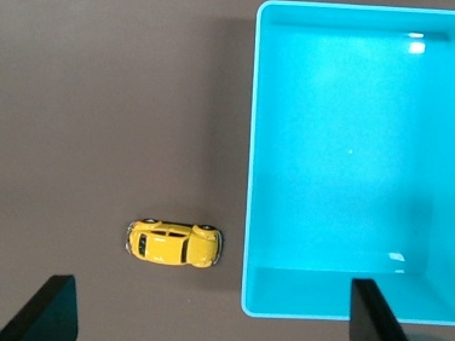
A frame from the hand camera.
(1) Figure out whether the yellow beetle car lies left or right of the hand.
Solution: Left.
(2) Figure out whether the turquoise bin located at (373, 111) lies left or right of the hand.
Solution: Right.
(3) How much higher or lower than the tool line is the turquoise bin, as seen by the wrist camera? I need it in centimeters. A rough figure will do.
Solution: 2 centimetres up.
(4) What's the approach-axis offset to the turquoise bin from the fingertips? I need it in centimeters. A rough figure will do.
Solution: 40 centimetres.
